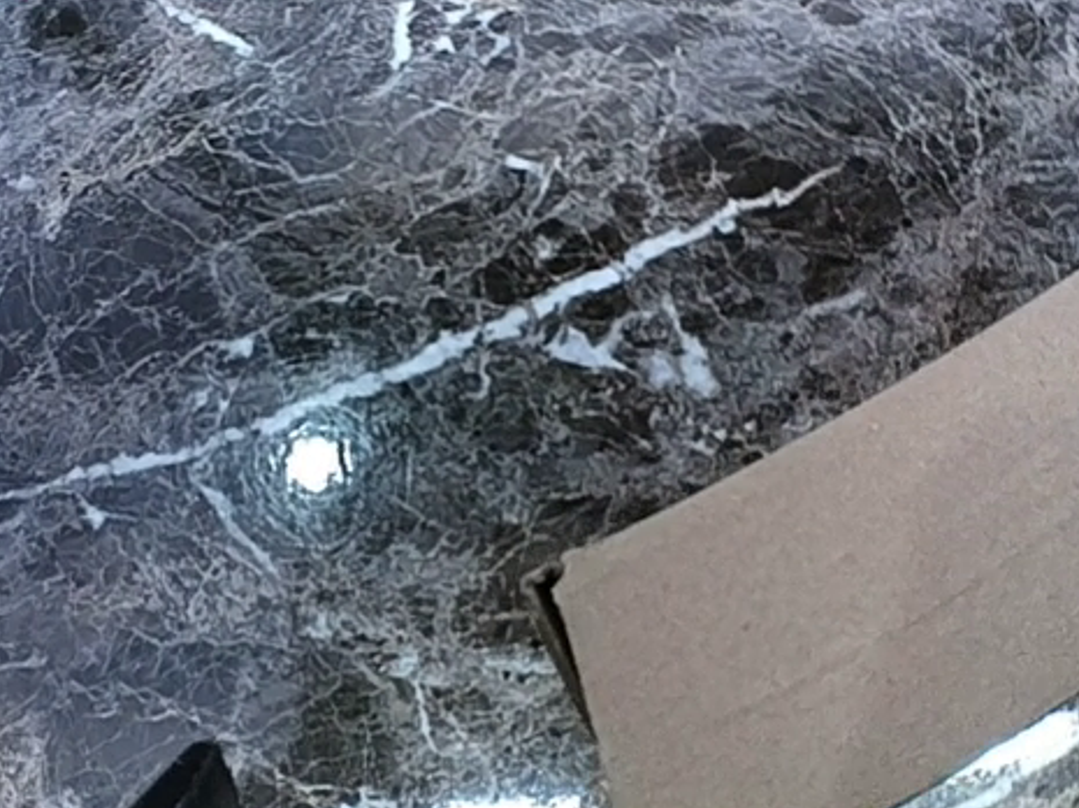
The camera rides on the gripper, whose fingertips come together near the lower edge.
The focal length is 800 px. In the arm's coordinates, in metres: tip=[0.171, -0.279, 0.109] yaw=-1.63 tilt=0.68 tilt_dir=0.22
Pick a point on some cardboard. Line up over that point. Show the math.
Cardboard: pixel (797, 646)
Going straight down, the gripper lands at: (541, 664)
Error right in the image ≈ 0.038 m
Error up in the image ≈ 0.020 m
Image right, in the arm's axes = (cos(yaw), sin(yaw)) = (cos(-1.63), sin(-1.63)) = (-0.059, -0.998)
Image up, in the arm's axes = (-sin(yaw), cos(yaw)) = (0.998, -0.059)
Move = error right × image right + error up × image up = 0.038 × (-0.059, -0.998) + 0.020 × (0.998, -0.059) = (0.018, -0.039) m
Goal = tip + move = (0.171, -0.279) + (0.018, -0.039) = (0.189, -0.318) m
Distance to move = √(0.018² + (-0.039)²) = 0.043 m
Lined up before the move (within 0.02 m)? 0.043 ≥ 0.02, so no
